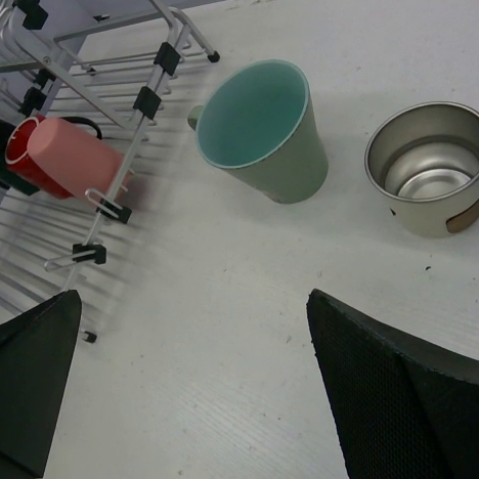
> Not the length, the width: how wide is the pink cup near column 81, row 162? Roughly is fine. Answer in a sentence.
The true width of the pink cup near column 81, row 162 is 67 millimeters.
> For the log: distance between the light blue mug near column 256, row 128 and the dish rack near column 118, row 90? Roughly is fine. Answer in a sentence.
The 3D distance between the light blue mug near column 256, row 128 and the dish rack near column 118, row 90 comes to 361 millimeters.
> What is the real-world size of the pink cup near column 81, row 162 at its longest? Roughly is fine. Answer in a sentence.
From one end to the other, the pink cup near column 81, row 162 is roughly 103 millimeters.
